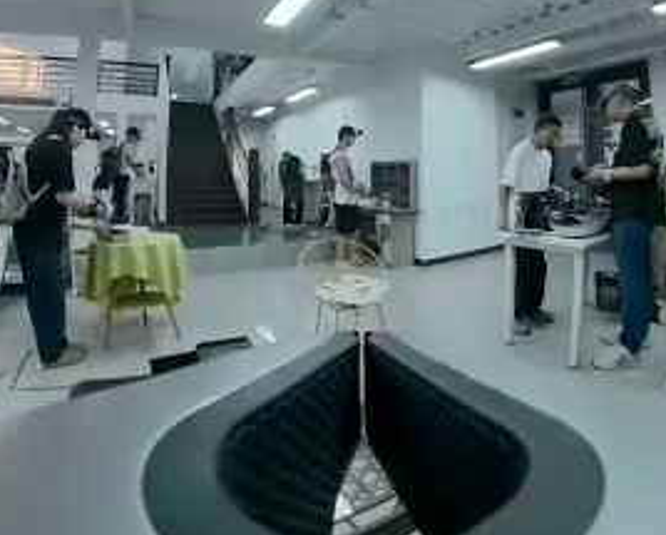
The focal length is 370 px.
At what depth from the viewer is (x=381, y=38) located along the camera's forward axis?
395.9cm

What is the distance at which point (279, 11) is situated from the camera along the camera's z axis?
2433 millimetres

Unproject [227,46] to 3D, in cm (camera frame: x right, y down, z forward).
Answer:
(-129.2, -247.9, 374.9)

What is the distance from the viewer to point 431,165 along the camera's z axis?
4321 mm

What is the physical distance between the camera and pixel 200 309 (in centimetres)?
327.1

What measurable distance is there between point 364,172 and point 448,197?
128.3 cm

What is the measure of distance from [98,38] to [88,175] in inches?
57.89

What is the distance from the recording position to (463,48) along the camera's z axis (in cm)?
414.3

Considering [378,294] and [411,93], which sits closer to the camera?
[378,294]

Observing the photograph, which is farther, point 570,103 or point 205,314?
point 570,103

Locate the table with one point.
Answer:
[356, 486]

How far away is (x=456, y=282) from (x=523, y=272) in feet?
4.341

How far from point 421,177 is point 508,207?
1.900 metres

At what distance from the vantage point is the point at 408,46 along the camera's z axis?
4042mm

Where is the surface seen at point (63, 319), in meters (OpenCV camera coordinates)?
(-1.649, 0.407, 2.158)

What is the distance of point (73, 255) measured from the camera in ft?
11.036

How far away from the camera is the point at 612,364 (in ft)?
6.239

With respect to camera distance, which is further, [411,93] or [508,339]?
[411,93]
